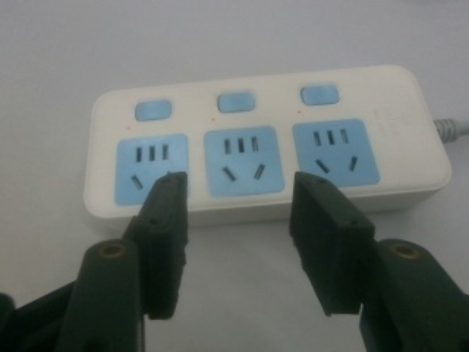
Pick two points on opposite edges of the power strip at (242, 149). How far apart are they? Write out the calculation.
Physical size ≈ 16.4 cm
Opposite edges: (88, 163), (435, 133)
Size in pixels = √((435 - 88)² + (163 - 133)²) = 348 px
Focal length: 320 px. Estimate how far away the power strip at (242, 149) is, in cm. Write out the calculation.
Distance from the camera = focal length × physical size / size in pixels = 320 × 16.4 / 348 = 15.1 cm
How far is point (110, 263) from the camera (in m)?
0.066
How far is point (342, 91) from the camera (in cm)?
15.9
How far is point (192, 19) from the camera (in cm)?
22.6
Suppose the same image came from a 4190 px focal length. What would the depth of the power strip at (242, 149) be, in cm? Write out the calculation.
Distance from the camera = focal length × physical size / size in pixels = 4190 × 16.4 / 348 = 197.5 cm
